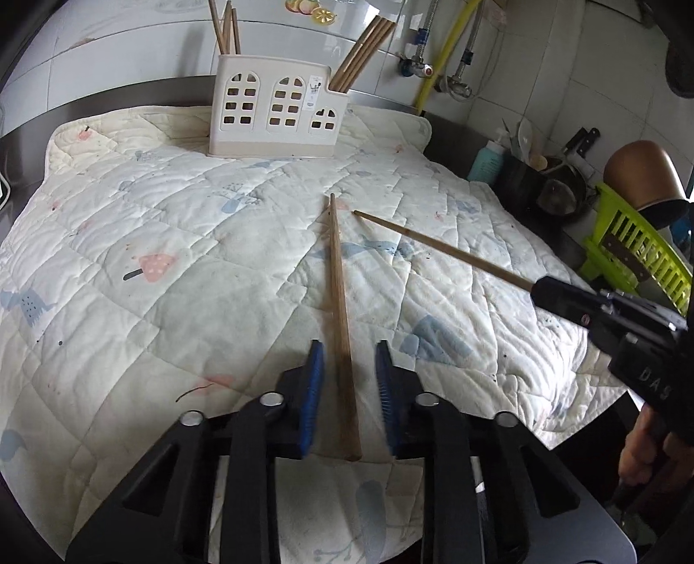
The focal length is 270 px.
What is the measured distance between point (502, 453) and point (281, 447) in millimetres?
61

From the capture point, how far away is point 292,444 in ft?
0.209

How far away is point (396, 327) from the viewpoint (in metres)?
0.160

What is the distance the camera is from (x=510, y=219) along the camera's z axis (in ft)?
1.345

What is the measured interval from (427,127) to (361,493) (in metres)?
0.662

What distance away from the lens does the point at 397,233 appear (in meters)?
0.247

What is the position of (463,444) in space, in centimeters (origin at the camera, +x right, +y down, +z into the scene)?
(3.0, 4.3, 5.6)

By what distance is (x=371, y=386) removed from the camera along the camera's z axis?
12.5 centimetres

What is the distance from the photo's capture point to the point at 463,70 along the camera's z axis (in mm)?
447

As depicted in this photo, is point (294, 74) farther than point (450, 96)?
No

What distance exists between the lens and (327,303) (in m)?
0.159

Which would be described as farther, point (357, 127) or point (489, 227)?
point (357, 127)

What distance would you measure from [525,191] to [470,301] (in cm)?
45.4

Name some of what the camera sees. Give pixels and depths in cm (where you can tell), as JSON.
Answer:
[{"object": "pale quilt", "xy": [181, 243], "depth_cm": 16.2}, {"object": "green rack", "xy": [636, 256]}, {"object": "chopstick holder", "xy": [278, 112], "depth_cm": 29.1}]

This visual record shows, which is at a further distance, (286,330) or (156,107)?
(156,107)

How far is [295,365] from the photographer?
0.409ft

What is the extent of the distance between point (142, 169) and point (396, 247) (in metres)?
0.311

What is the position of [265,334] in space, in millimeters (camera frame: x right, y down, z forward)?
(-44, 28, 132)
